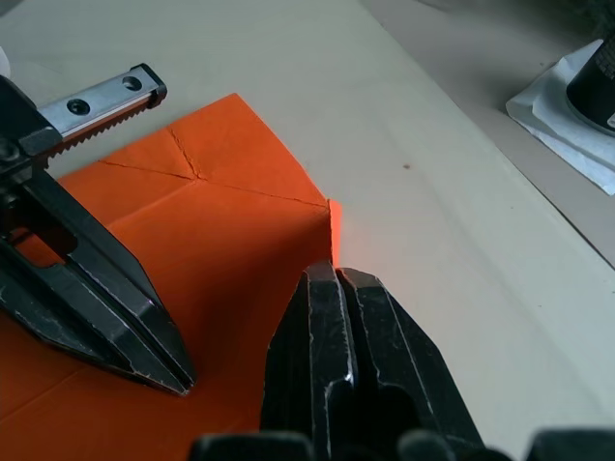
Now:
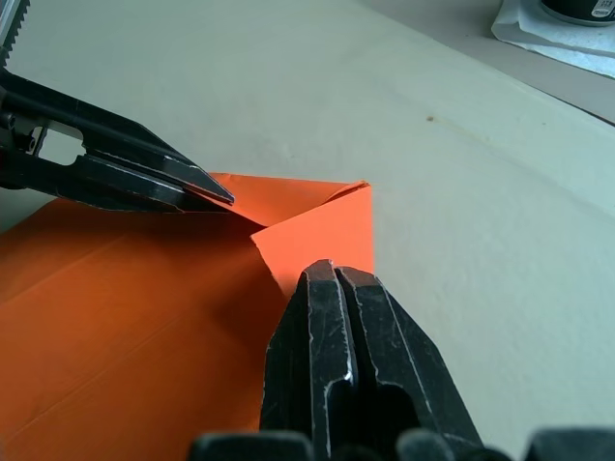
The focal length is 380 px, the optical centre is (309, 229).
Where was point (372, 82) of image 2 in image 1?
[370, 117]
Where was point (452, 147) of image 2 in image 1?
[413, 200]
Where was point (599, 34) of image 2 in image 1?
[608, 143]
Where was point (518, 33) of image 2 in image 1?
[529, 116]
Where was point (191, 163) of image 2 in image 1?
moved
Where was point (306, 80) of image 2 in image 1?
[309, 95]
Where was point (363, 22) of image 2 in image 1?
[389, 60]
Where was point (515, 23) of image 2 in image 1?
[529, 106]
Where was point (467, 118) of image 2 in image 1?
[442, 179]
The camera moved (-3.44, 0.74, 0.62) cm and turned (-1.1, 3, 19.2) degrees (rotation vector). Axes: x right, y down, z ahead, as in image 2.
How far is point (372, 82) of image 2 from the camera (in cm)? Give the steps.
In image 1: (370, 117)
Lens distortion: small
Without the rotation = (370, 117) rotated by (1.1, -3, -19.2) degrees = (309, 99)
Shift in x = 309 − 372 = -63 px
Pixels from centre = 309 − 309 = 0 px
Depth = (focal length × move right − pixels from centre × move ahead) ÷ shift = (380 × (-3.44) − 0 × 0.62) ÷ (-63) = (-1307.2 − 0) ÷ (-63) = -1307.2 ÷ (-63) = 20.7 cm
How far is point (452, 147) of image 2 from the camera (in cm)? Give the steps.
In image 1: (413, 200)
Lens distortion: small
Without the rotation = (413, 200) rotated by (1.1, -3, -19.2) degrees = (376, 164)
Shift in x = 376 − 452 = -76 px
Pixels from centre = 376 − 309 = 67 px
Depth = (focal length × move right − pixels from centre × move ahead) ÷ shift = (380 × (-3.44) − 67 × 0.62) ÷ (-76) = (-1307.2 − 41.54) ÷ (-76) = -1348.74 ÷ (-76) = 17.7 cm
